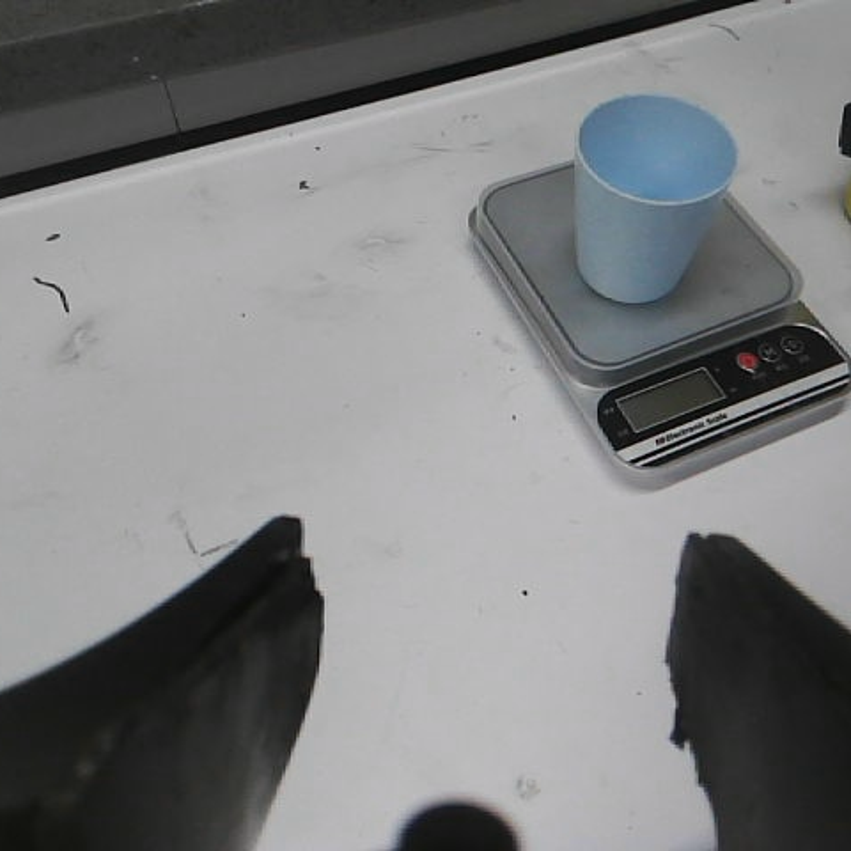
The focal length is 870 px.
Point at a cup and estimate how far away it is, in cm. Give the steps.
Pixel: (656, 158)
Opposite edges: (655, 96), (655, 298)
Apparent span = 298 - 96 = 202 px
Physical span ≈ 9.9 cm
Depth = focal length · physical span / apparent span = 870 · 9.9 / 202 = 42.6 cm
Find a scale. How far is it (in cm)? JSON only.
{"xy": [687, 380], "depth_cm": 44.7}
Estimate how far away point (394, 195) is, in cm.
54.9
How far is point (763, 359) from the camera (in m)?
0.459
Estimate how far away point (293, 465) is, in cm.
43.1
